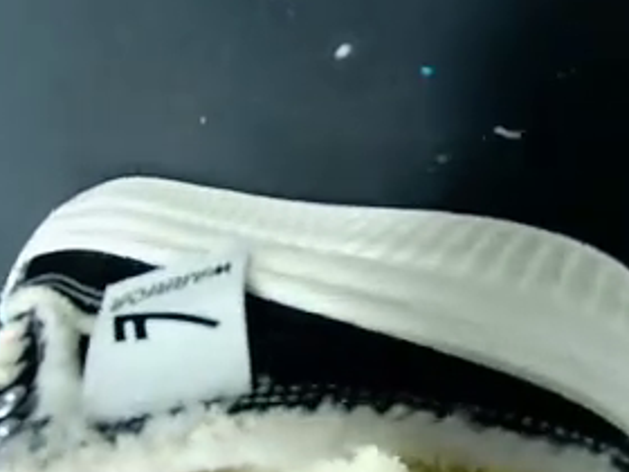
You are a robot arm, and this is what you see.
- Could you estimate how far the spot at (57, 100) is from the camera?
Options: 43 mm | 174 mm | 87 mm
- 174 mm
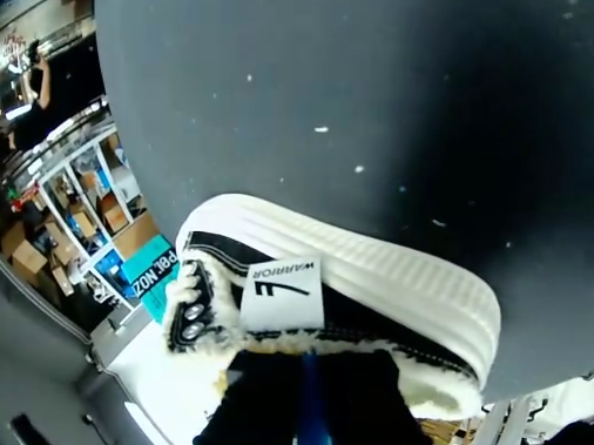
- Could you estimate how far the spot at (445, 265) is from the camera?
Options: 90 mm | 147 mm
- 90 mm
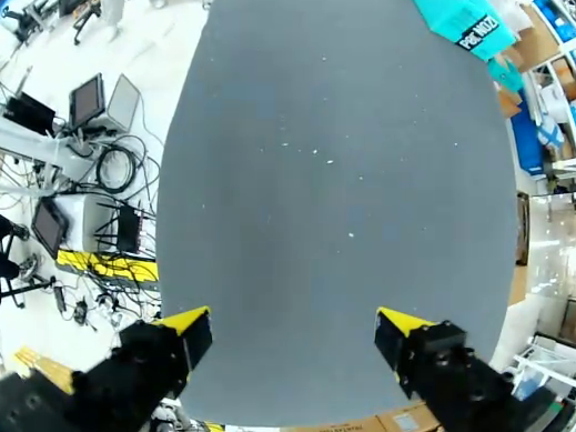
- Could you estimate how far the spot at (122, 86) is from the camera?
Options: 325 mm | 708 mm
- 708 mm
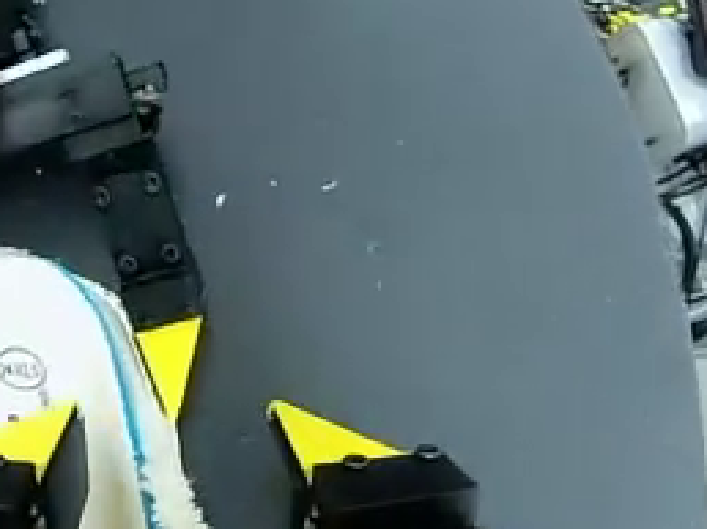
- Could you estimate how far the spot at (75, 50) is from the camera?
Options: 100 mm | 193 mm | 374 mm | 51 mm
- 193 mm
